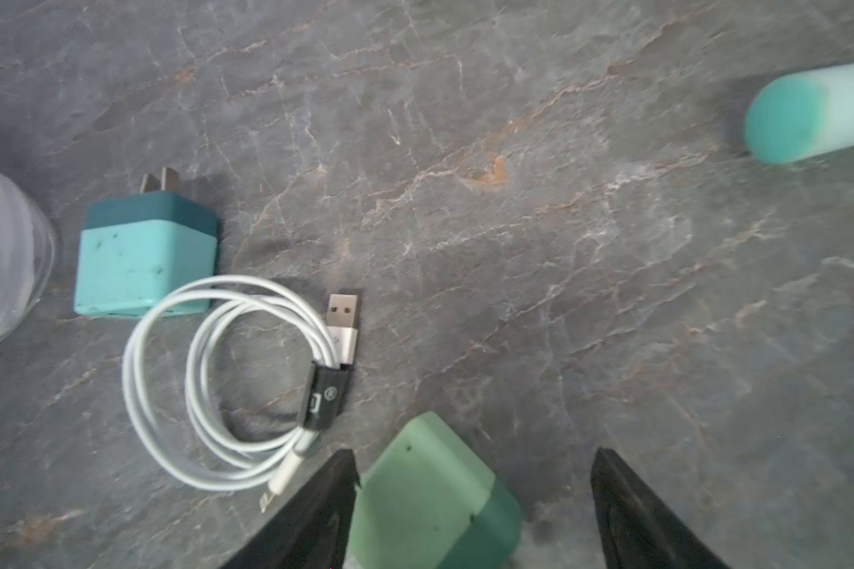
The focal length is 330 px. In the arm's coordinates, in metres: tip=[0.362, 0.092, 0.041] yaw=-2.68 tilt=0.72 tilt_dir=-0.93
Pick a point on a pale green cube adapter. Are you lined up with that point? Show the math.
Pale green cube adapter: at (431, 497)
Spot straight below the gripper: (476, 465)
Gap right in the image ~ -0.013 m
Gap up in the image ~ -0.008 m
Image right, in the arm's axes = (cos(yaw), sin(yaw)) = (cos(-2.68), sin(-2.68)) = (-0.895, -0.445)
Image up, in the arm's axes = (-sin(yaw), cos(yaw)) = (0.445, -0.895)
Move = gap right * image right + gap up * image up = -0.013 * (-0.895, -0.445) + (-0.008) * (0.445, -0.895) = (0.008, 0.013) m
New position = tip + move = (0.362, 0.092) + (0.008, 0.013) = (0.370, 0.105) m
Distance to move = sqrt(0.008**2 + 0.013**2) = 0.015 m
Lined up (within 0.02 m)? 0.015 < 0.02, so yes
